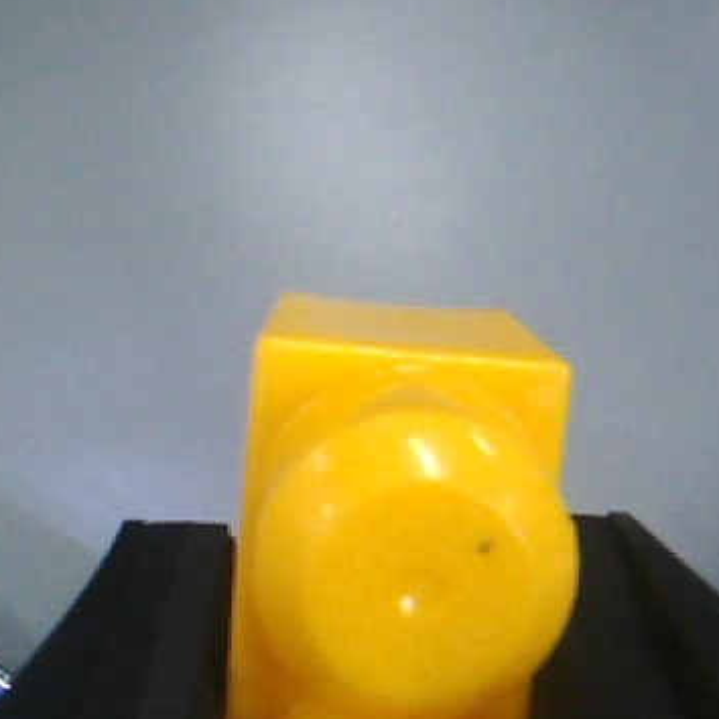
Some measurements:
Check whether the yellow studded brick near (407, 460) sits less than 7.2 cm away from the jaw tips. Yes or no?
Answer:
Yes.
